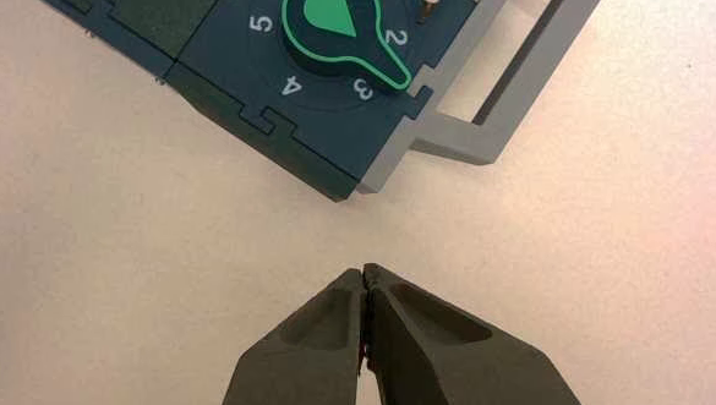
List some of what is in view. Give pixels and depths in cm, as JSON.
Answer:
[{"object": "knob", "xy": [342, 26], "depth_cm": 21.3}]

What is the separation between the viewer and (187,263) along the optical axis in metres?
0.313

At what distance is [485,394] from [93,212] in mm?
295

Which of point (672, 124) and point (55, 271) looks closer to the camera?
point (55, 271)

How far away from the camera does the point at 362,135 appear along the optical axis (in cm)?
23.4

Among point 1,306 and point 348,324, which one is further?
point 1,306

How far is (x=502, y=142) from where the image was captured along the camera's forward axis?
0.240 meters

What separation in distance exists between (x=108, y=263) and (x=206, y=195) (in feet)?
0.239

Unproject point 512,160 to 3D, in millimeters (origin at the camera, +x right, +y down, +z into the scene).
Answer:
(96, -26, 329)

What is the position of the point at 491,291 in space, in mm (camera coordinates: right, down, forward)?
(82, 55, 329)

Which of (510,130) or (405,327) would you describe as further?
(510,130)

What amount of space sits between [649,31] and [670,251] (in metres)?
0.140

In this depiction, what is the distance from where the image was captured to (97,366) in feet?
1.014

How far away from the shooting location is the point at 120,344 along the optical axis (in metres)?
0.310

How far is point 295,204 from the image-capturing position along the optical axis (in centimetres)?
31.9

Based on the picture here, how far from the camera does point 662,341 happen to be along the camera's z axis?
33.8cm

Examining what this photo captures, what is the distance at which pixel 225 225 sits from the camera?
12.40 inches

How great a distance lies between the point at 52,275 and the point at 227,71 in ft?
0.598
